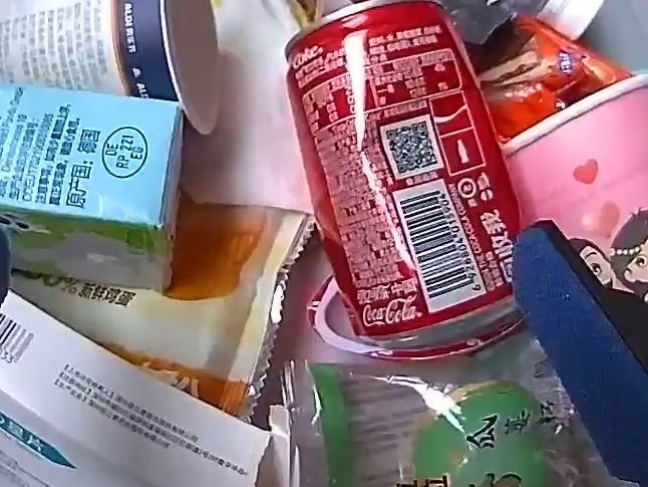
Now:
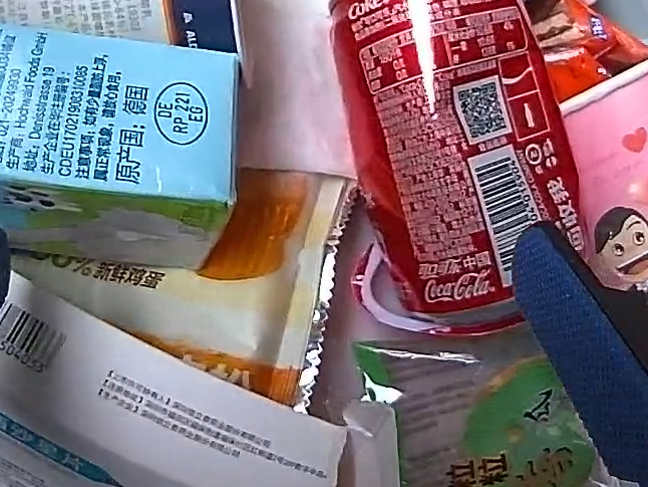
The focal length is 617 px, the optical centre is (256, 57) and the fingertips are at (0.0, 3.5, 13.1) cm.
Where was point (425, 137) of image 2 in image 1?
[354, 173]
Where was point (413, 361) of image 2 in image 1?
[370, 384]
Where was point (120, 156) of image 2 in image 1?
[71, 186]
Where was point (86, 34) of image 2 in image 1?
[56, 88]
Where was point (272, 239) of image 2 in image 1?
[229, 266]
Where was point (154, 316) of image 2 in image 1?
[122, 329]
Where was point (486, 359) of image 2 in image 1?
[435, 384]
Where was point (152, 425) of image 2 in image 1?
[98, 414]
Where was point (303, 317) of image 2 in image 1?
[257, 337]
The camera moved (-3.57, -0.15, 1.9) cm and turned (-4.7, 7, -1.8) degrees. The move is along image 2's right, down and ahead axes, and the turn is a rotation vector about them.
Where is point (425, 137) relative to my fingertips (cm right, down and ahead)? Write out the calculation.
Same point in image 1: (354, 173)
Lens distortion: small
With the camera's turn undone = (354, 173) rotated by (4.7, -7, 1.8) degrees = (274, 122)
Disparity in x = 274 − 425 = -151 px
Pixels from centre = 274 − 256 = 18 px
Depth = (focal length × move right − pixels from centre × move ahead) ÷ disparity = (617 × (-3.57) − 18 × 1.9) ÷ (-151) = (-2202.69 − 34.2) ÷ (-151) = -2236.89 ÷ (-151) = 14.8 cm
Right of the camera ≈ 4.2 cm
Down from the camera ≈ 2.0 cm
From the fingertips = (right, down, depth) − fingertips = (4.2, 2.0, 14.8) − (0.0, 3.5, 13.1) = (4.2, -1.5, 1.7) cm
Between the fingers? no
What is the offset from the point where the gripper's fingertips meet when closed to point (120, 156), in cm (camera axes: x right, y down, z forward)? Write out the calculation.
Same point in image 1: (71, 186)
Lens distortion: small
With the camera's turn undone = (71, 186) rotated by (4.7, -7, 1.8) degrees = (-15, 131)
Disparity in x = -15 − 120 = -135 px
Pixels from centre = -15 − 256 = -271 px
Depth = (focal length × move right − pixels from centre × move ahead) ÷ disparity = (617 × (-3.57) − (-271) × 1.9) ÷ (-135) = (-2202.69 − (-514.9)) ÷ (-135) = -1687.79 ÷ (-135) = 12.5 cm
Right of the camera = (x − centre x) × depth ÷ focal length = (120 − 256) × 12.5 ÷ 617 = -2.8 cm
Down from the camera = (y − centre y) × depth ÷ focal length = (156 − 57) × 12.5 ÷ 617 = 2.0 cm
From the fingertips = (right, down, depth) − fingertips = (-2.8, 2.0, 12.5) − (0.0, 3.5, 13.1) = (-2.8, -1.5, -0.6) cm
Between the fingers? maybe
